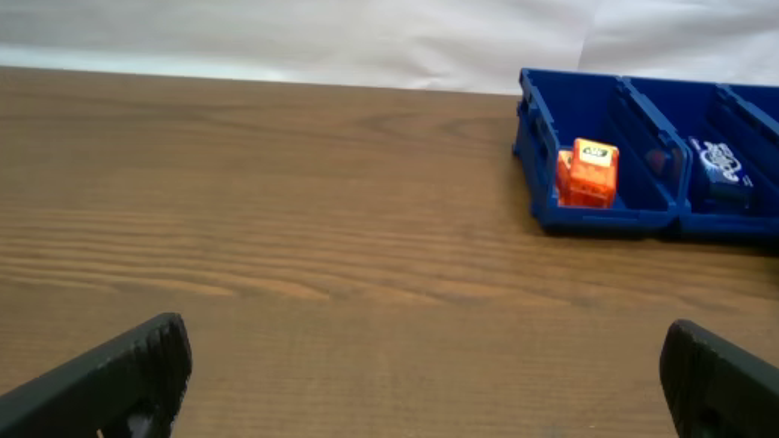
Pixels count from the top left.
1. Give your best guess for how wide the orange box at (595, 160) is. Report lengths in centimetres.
3.6 centimeters
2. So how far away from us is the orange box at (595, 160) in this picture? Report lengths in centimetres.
39.9 centimeters
